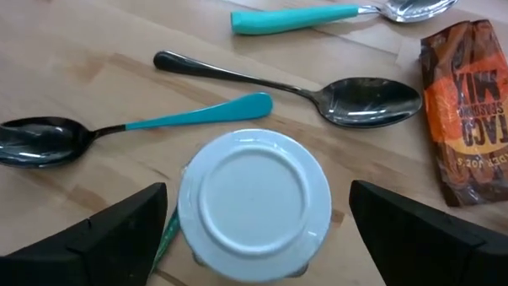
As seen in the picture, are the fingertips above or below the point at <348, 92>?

below

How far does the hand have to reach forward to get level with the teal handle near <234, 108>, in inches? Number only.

4.4

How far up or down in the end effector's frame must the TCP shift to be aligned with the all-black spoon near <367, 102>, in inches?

0.8 up

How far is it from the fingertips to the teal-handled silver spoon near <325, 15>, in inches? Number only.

7.5

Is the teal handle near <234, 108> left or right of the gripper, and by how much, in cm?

1.5 to the left

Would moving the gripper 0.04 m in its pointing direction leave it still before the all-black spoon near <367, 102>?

yes

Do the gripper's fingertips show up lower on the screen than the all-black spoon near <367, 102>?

yes

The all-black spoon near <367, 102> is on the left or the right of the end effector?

right

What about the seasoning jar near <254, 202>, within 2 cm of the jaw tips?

no

